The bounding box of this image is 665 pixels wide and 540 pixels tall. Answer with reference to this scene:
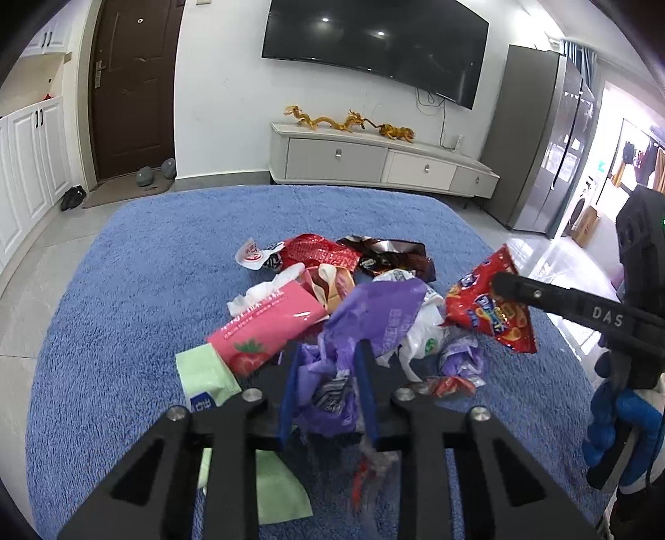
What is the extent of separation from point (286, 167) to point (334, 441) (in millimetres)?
1299

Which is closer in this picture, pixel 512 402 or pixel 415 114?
pixel 512 402

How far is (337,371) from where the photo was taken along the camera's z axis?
0.113m

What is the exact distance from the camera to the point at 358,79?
1.196 metres

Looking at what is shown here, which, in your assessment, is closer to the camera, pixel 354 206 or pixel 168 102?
pixel 354 206

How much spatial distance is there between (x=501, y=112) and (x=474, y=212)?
100.5 cm

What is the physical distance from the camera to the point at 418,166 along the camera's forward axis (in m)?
1.457

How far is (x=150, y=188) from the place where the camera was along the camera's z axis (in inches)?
53.40

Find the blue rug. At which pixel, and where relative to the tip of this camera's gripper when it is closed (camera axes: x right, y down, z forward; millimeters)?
(125, 266), offset (-220, -49, 80)

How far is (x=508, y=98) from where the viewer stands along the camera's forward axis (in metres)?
1.352

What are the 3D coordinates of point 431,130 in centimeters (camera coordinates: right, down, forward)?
(77.6, -113.2, 157.8)

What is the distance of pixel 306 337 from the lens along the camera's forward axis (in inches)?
5.71

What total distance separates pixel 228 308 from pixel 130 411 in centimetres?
11.6

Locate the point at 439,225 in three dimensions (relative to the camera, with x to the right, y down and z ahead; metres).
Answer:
(0.175, -0.085, 0.371)

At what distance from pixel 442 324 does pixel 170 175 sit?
188.9 cm

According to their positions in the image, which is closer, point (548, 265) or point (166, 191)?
point (166, 191)

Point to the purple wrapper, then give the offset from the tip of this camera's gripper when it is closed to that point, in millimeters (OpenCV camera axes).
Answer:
(374, 316), offset (23, -17, -7)

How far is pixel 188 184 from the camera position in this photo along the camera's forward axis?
135.2 cm

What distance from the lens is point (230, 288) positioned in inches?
8.45
